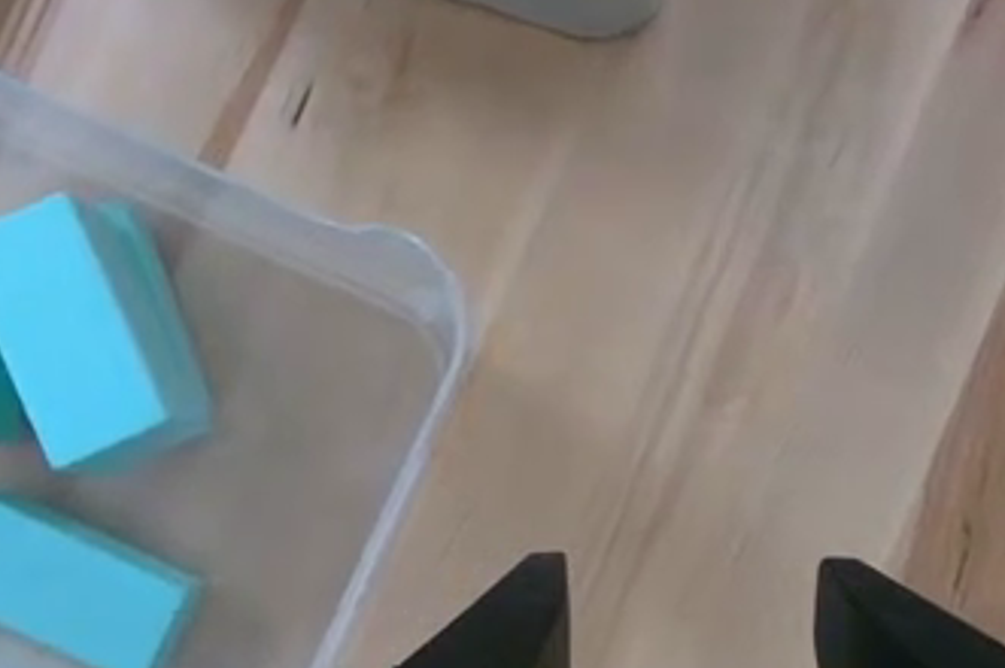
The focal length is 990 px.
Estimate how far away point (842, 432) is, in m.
0.29
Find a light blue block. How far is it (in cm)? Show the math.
Position in the image: (50, 578)
Edges: (42, 642), (93, 528)
Size in the image = √((93 - 42)² + (642 - 528)²) = 125 px
Real size ≈ 3.2 cm
Distance from the camera = focal length × real size / size in the image = 990 × 3.2 / 125 = 25.3 cm
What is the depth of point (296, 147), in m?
0.28
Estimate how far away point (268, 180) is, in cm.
27.9
